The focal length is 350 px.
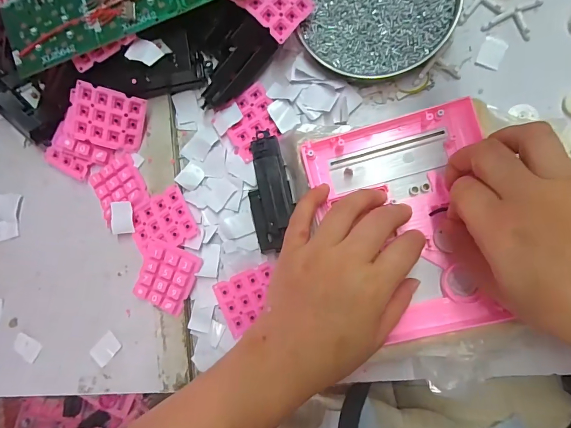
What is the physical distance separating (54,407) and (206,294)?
97.2 centimetres

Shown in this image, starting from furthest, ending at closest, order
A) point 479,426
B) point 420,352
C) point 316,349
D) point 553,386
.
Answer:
point 553,386 > point 479,426 > point 420,352 > point 316,349

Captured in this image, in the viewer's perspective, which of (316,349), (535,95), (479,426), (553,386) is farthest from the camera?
(553,386)

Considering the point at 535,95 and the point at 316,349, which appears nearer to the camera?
the point at 316,349

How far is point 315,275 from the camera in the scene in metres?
0.225

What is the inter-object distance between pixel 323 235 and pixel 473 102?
152mm

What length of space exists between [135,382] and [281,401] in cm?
17.3

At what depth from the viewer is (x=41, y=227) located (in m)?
0.349

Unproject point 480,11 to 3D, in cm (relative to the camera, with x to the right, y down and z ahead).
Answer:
(16.7, -17.4, 30.2)

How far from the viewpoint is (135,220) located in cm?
31.7

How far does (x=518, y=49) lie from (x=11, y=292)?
524 millimetres

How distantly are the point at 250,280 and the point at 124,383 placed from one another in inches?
6.00

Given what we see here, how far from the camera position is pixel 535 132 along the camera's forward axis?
20.4 centimetres

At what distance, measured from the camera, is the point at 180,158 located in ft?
1.091

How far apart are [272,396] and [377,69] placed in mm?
268

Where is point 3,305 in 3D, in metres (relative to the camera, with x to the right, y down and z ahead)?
(-0.285, 0.093, 0.348)

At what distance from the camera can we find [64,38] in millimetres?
287

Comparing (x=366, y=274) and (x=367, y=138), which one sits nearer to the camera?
(x=366, y=274)

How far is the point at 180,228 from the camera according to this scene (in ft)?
1.022

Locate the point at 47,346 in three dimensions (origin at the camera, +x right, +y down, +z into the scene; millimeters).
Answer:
(-233, 130, 338)

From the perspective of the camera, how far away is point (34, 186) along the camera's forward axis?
13.92 inches

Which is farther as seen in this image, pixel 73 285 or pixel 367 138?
pixel 73 285

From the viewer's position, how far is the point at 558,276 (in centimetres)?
18.5
